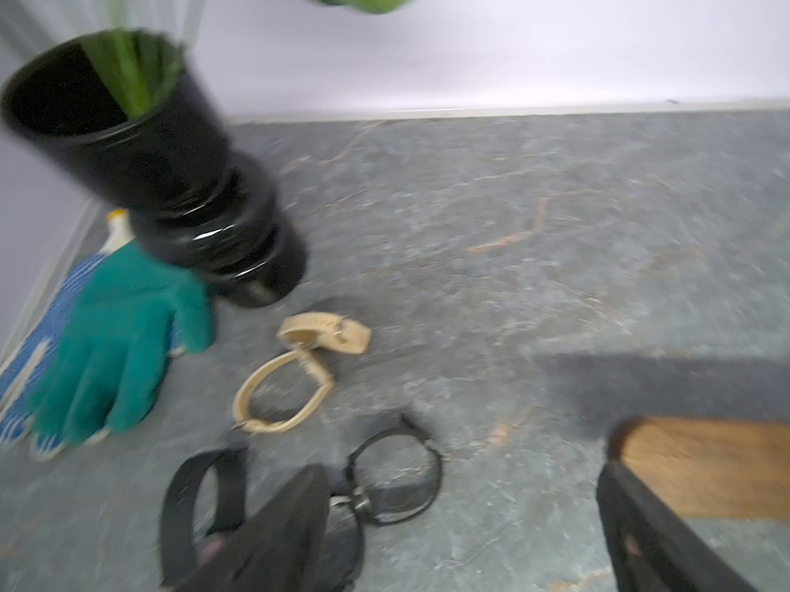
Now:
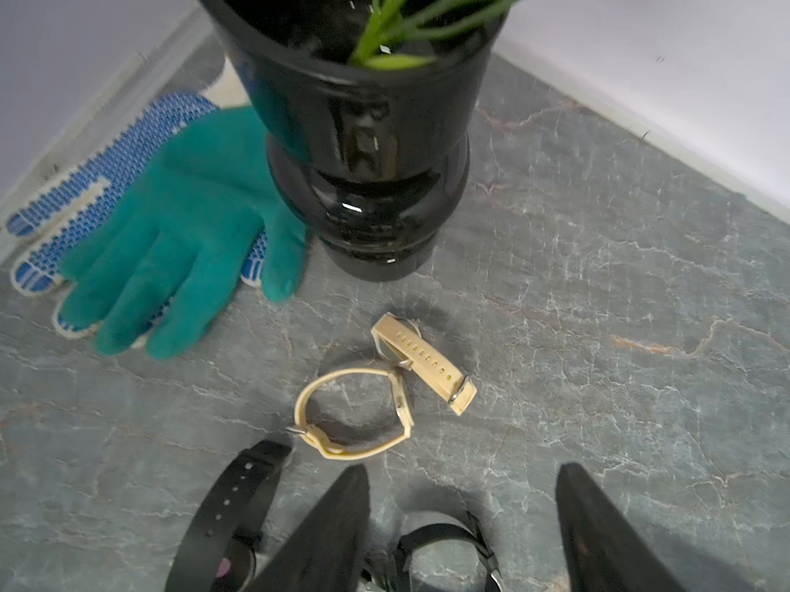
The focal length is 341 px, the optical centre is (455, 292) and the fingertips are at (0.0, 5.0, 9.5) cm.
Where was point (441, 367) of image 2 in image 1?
[321, 321]
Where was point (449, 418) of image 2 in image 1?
[364, 365]
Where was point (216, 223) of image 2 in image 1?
[135, 322]
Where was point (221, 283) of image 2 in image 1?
[152, 357]
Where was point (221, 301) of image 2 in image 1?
[157, 371]
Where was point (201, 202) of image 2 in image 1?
[119, 315]
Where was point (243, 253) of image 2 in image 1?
[162, 334]
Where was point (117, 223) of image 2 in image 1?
[61, 357]
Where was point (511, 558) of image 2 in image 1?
[451, 436]
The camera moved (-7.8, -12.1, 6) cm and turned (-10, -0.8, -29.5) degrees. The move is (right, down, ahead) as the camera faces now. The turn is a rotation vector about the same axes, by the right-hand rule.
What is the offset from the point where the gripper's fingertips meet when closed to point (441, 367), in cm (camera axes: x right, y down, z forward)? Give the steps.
In image 1: (321, 321)
Lens distortion: small
Without the rotation = (321, 321) rotated by (10, 0.8, 29.5) degrees = (342, 194)
Shift in y = 194 - 367 = -173 px
Pixels from centre = 194 - 292 = -98 px
Depth = (focal length * move down - pixels from centre * move ahead) / shift = (341 * (-12.1) - (-98) * 6) / (-173) = (-4126.1 - (-588)) / (-173) = -3538.1 / (-173) = 20.5 cm
Right of the camera: about -0.9 cm
Down from the camera: about 4.3 cm
Offset = (right, down, depth) - fingertips = (-0.9, 4.3, 20.5) - (0.0, 5.0, 9.5) = (-0.9, -0.7, 11.0) cm
Between the fingers? no
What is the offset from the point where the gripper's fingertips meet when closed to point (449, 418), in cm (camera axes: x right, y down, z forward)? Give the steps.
In image 1: (364, 365)
Lens distortion: small
Without the rotation = (364, 365) rotated by (10, 0.8, 29.5) degrees = (361, 255)
Shift in y = 255 - 418 = -163 px
Pixels from centre = 255 - 292 = -37 px
Depth = (focal length * move down - pixels from centre * move ahead) / shift = (341 * (-12.1) - (-37) * 6) / (-163) = (-4126.1 - (-222)) / (-163) = -3904.1 / (-163) = 24.0 cm
Right of the camera: about -0.4 cm
Down from the camera: about 8.4 cm
Offset = (right, down, depth) - fingertips = (-0.4, 8.4, 24.0) - (0.0, 5.0, 9.5) = (-0.4, 3.4, 14.5) cm
Between the fingers? no
